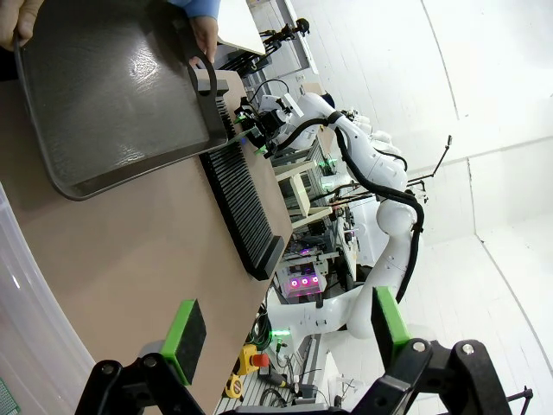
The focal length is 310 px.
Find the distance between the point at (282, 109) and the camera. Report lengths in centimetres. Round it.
Approximately 85 centimetres.
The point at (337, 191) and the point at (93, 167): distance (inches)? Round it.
Approximately 94 inches.
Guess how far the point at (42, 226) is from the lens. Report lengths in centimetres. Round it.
Approximately 28 centimetres.
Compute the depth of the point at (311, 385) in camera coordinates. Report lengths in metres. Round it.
Approximately 1.15 metres.
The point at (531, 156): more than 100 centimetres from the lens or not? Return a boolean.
True
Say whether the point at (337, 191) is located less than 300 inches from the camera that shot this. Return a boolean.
True
